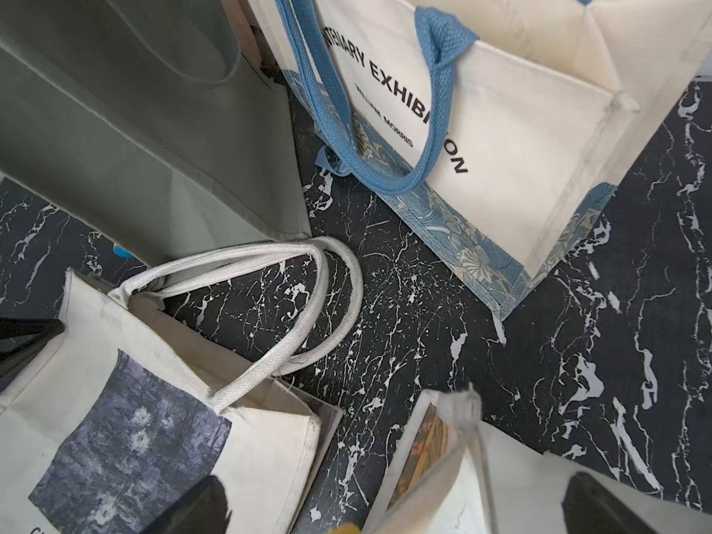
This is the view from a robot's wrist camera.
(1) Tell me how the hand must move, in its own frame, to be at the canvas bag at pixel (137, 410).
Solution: 11.1 inches to the left / 7.3 inches down / 8.5 inches forward
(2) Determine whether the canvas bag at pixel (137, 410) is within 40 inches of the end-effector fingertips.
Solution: Yes
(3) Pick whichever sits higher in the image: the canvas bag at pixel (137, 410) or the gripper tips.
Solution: The canvas bag at pixel (137, 410)
